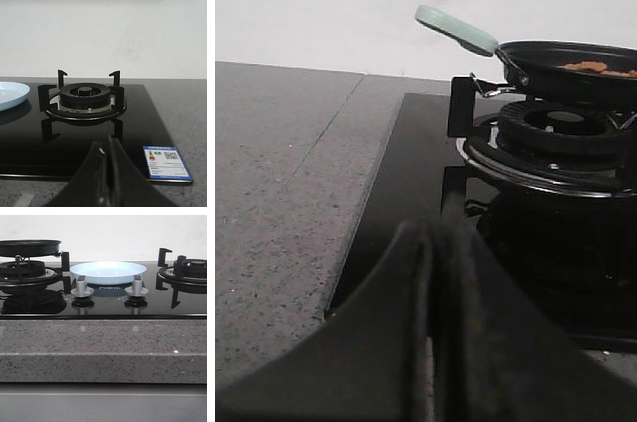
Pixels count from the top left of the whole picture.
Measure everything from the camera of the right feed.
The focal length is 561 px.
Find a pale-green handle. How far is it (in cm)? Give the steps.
Pixel: (456, 31)
Edges: (415, 11), (496, 50)
Apparent size = √((496 - 415)² + (50 - 11)²) = 90 px
True size ≈ 6.4 cm
Depth = focal length × true size / apparent size = 561 × 6.4 / 90 = 39.9 cm
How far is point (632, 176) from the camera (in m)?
0.404
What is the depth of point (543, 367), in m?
0.067
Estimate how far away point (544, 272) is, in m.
0.305
